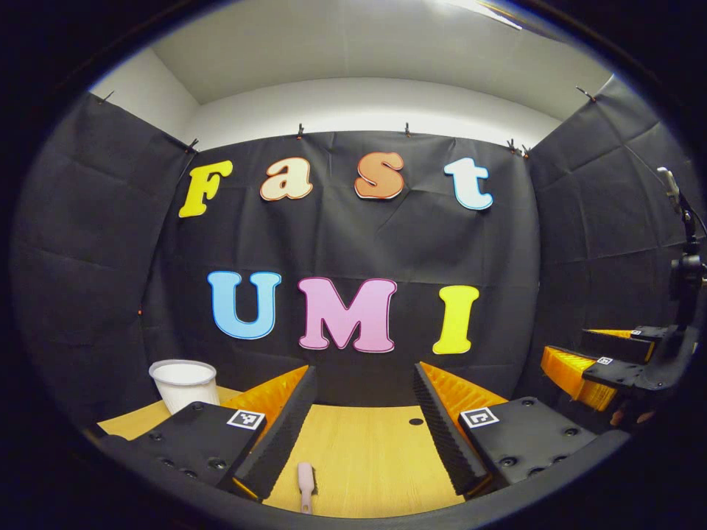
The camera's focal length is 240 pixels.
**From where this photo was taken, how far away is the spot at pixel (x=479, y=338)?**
Maybe 786 millimeters.

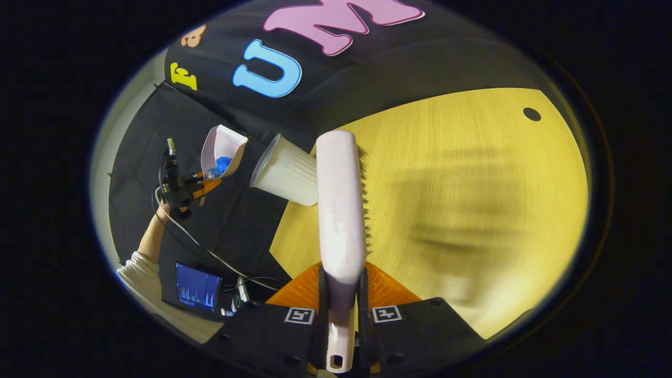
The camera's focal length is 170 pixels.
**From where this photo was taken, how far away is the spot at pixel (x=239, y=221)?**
Maybe 1012 millimeters.

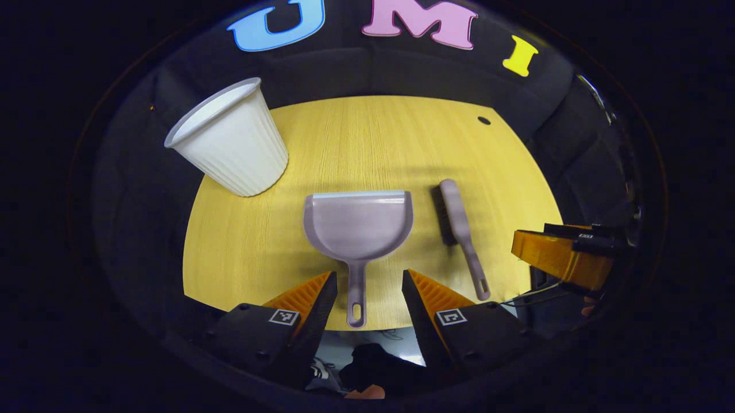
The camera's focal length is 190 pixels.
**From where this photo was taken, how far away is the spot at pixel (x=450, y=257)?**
Maybe 292 millimeters.

